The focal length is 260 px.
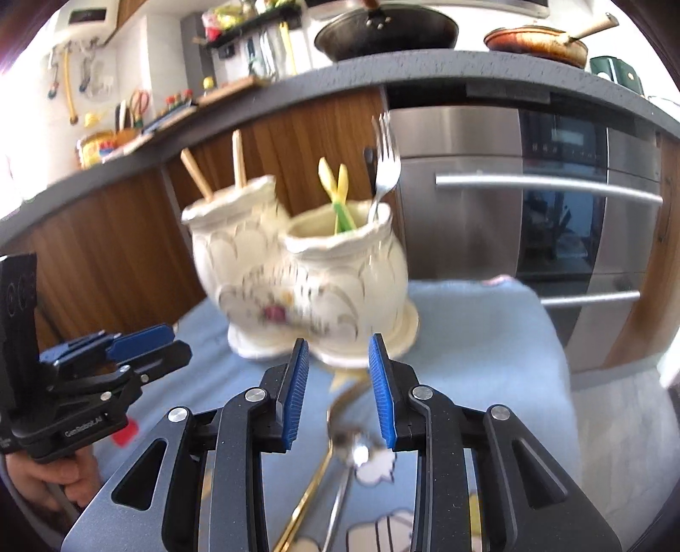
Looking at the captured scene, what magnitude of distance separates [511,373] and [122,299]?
1.912 feet

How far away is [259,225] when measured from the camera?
0.584 feet

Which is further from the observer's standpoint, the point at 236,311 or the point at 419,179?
the point at 419,179

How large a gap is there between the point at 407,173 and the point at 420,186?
0.028 metres

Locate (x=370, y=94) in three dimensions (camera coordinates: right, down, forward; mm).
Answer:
(44, -268, 307)

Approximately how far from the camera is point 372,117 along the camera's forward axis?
0.325 metres

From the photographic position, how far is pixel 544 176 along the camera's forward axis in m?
0.265

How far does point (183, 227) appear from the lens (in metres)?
0.516

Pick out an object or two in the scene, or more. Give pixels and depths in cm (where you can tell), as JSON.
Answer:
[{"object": "silver spoon", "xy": [353, 459], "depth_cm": 14.0}, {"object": "steel oven", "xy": [531, 191]}, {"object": "silver fork", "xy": [385, 166], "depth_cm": 18.7}, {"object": "gold fork", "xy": [315, 480], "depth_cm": 12.8}, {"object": "grey counter", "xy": [425, 68], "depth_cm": 24.4}, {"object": "blue cartoon-print cloth", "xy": [489, 340], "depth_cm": 19.9}]

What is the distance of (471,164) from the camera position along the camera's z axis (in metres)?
0.324

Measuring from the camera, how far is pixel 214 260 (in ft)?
0.572

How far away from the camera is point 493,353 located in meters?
0.186

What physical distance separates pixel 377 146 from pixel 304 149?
4.52 inches

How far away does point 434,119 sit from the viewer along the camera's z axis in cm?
30.5

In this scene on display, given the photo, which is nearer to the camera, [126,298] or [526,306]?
[526,306]

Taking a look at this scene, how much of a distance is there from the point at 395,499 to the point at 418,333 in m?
0.145

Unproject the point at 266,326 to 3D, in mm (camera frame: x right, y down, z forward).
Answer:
(-61, 38, 207)

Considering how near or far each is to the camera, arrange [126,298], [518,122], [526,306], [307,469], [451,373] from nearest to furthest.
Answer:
[307,469] → [451,373] → [526,306] → [518,122] → [126,298]
